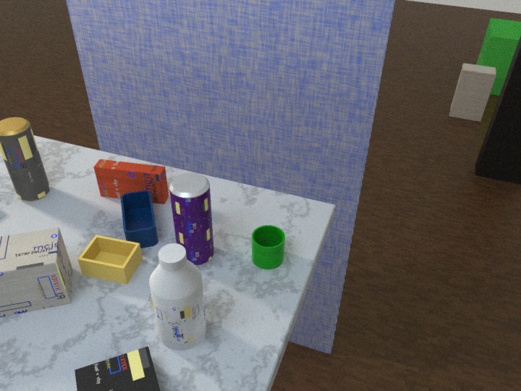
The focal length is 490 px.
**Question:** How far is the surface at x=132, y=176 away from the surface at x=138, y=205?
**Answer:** about 0.048 m

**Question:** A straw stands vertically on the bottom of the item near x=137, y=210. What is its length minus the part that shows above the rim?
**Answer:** about 0.032 m

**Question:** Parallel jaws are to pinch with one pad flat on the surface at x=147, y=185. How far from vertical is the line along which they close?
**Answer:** about 90°

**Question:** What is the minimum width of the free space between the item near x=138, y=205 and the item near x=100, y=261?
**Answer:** about 0.014 m

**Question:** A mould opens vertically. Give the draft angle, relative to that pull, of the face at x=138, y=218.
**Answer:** about 90°

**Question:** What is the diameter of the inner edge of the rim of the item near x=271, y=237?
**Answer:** about 0.043 m

